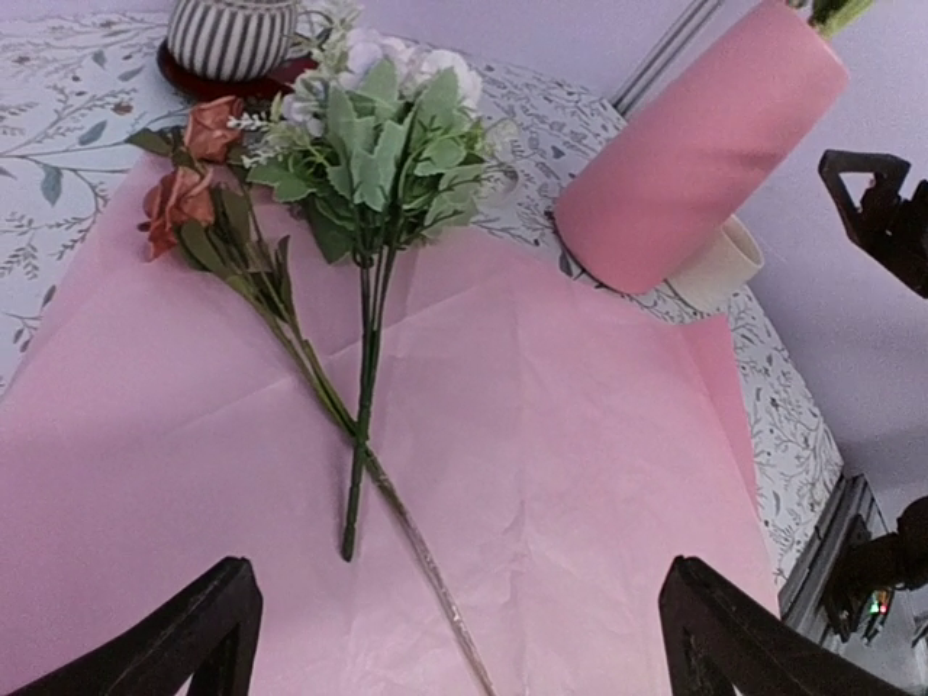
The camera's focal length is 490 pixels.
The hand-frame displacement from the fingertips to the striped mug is 17 centimetres to the left, 16 centimetres up and 27 centimetres forward.
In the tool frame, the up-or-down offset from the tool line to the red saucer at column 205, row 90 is 12 centimetres up.
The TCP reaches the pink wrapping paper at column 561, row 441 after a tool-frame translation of 6 centimetres to the right, 10 centimetres down and 18 centimetres forward.
